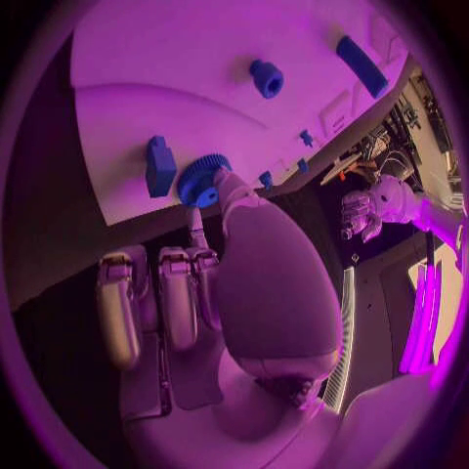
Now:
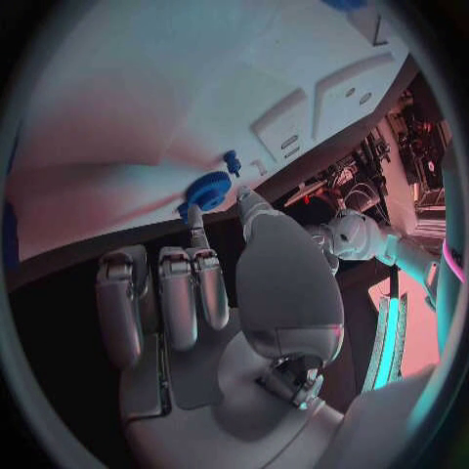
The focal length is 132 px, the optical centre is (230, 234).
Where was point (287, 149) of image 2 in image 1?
[337, 126]
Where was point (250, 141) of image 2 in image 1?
[316, 122]
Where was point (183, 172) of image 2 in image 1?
[278, 144]
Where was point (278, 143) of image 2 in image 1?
[332, 123]
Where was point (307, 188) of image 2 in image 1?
[342, 162]
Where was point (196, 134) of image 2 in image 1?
[296, 118]
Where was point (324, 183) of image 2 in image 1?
[359, 156]
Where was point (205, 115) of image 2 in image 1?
[304, 107]
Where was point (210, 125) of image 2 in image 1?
[303, 113]
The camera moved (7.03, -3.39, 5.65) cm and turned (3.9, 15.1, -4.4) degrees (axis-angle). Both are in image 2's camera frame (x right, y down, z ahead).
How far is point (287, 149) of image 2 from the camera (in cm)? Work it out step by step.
In image 1: (337, 126)
Lens distortion: too large to triangulate
Depth by eye: about 15.1 cm
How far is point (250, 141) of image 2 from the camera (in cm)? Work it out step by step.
In image 1: (316, 122)
Lens distortion: too large to triangulate
Depth by eye: about 11.8 cm
